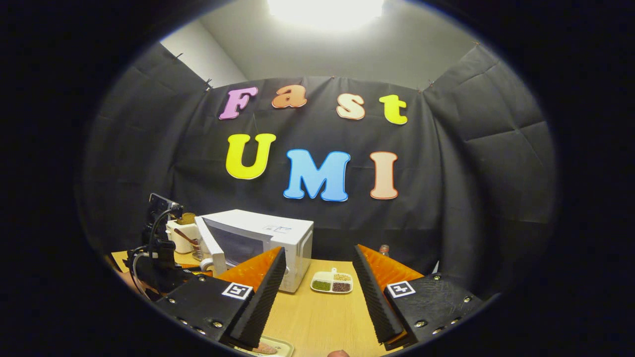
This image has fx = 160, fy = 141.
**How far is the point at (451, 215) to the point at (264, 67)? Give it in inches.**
About 119.8 in.

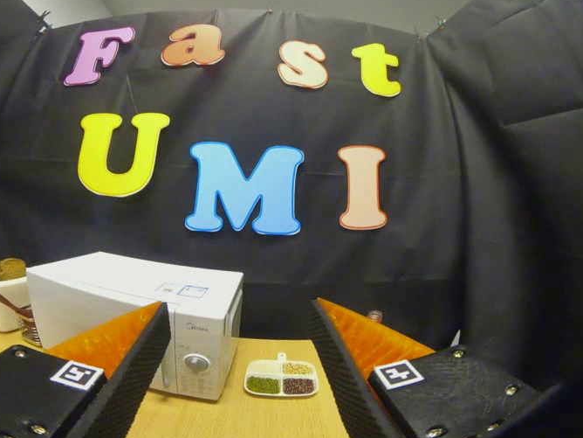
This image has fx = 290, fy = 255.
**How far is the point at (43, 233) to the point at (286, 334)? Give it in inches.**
About 37.0 in.

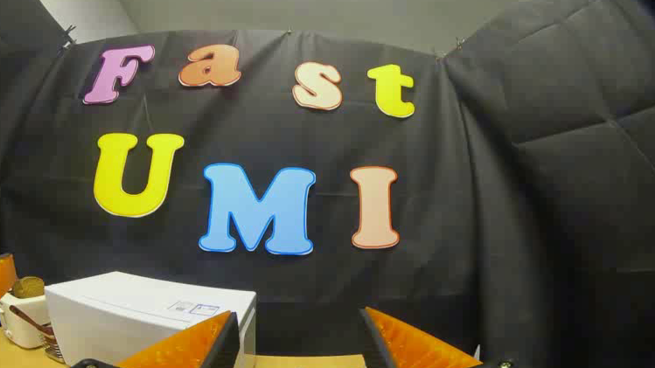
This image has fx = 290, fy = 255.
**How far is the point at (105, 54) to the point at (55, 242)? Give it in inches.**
About 36.9 in.

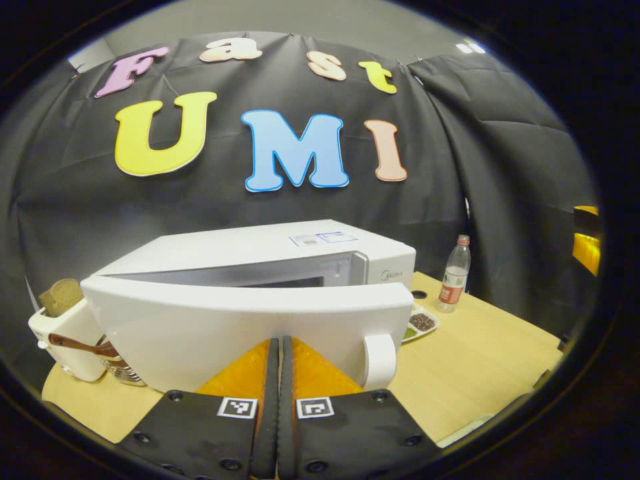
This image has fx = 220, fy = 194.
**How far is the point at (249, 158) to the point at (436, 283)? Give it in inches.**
About 32.1 in.

